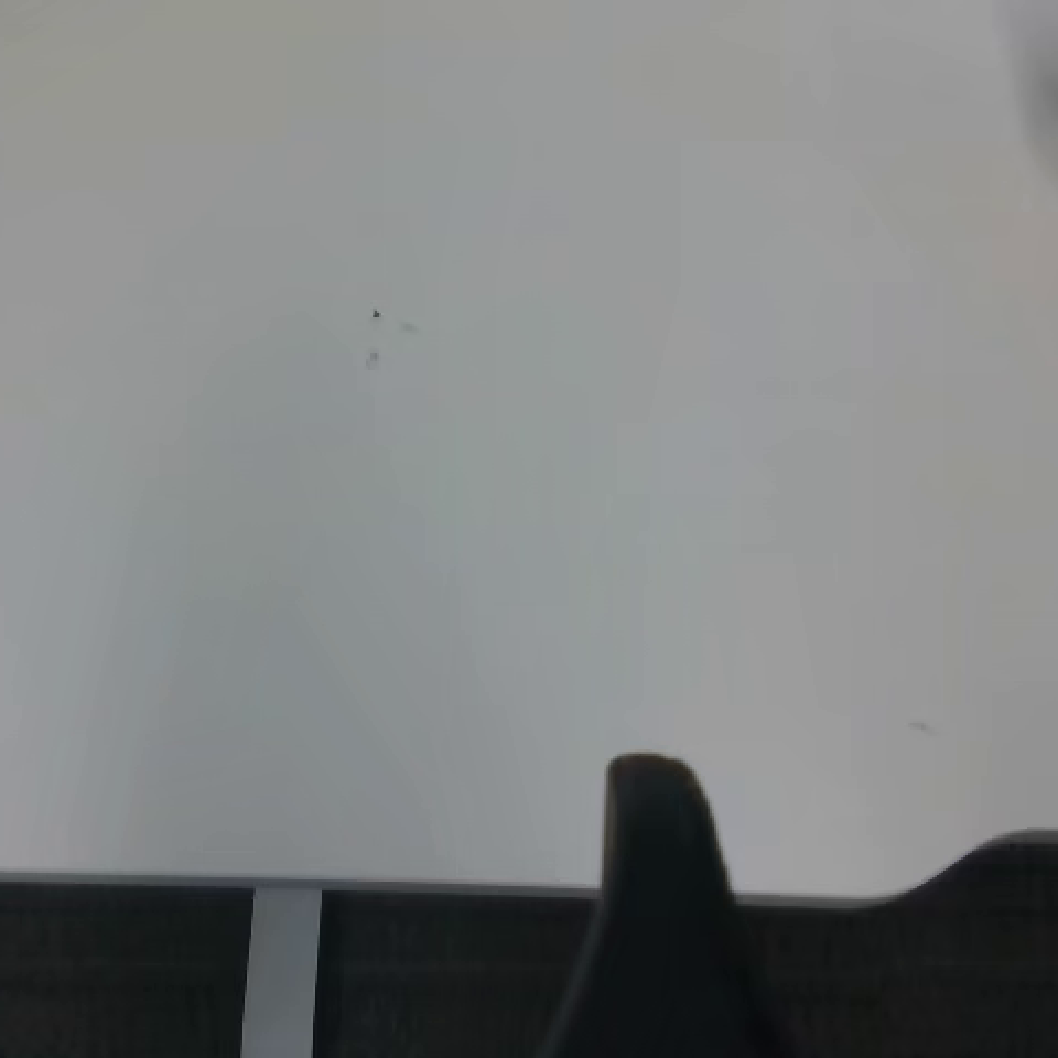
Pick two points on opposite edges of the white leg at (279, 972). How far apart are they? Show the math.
Physical span ≈ 6.2 cm
Edges: (248, 971), (317, 975)
Apparent span = sqrt((317 - 248)^2 + (975 - 971)^2) = 69 px
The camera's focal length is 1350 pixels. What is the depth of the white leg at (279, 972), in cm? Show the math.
Distance = focal length * physical span / apparent span = 1350 * 6.2 / 69 = 121.3 cm
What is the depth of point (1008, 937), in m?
1.26
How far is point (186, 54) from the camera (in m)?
0.62
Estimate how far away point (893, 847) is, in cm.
45.7
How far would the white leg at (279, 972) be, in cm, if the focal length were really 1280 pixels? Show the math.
Distance = focal length * physical span / apparent span = 1280 * 6.2 / 69 = 115.0 cm
